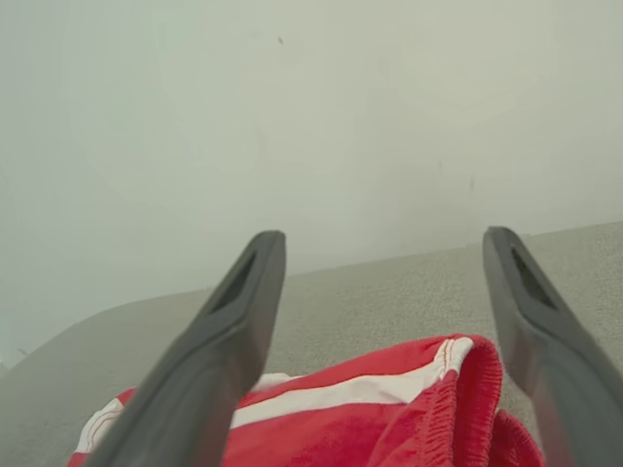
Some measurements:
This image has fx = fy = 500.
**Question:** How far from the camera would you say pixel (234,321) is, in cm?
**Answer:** Looks like 8.6 centimetres.

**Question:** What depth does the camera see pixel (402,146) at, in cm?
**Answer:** It's roughly 64.3 centimetres from the lens.

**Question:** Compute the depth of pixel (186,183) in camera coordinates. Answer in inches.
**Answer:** Pixel (186,183) sits about 31.9 inches away.

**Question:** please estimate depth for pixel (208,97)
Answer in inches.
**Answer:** 28.7 inches from the camera.

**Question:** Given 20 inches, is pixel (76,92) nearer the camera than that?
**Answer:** nope

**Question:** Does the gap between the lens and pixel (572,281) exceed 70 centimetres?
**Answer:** nope

